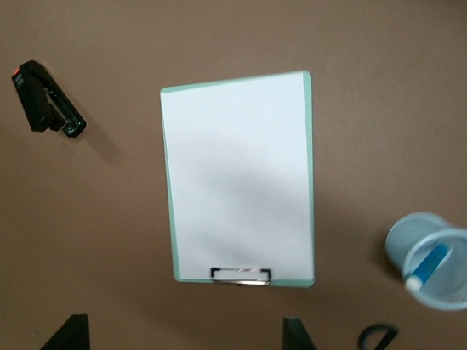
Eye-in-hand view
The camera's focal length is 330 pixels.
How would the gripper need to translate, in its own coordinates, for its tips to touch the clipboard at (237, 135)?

Right: 54 mm, then up: 125 mm, then forward: 337 mm

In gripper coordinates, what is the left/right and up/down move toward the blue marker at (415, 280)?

Right: 234 mm, then down: 43 mm

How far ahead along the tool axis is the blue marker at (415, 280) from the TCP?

183 mm

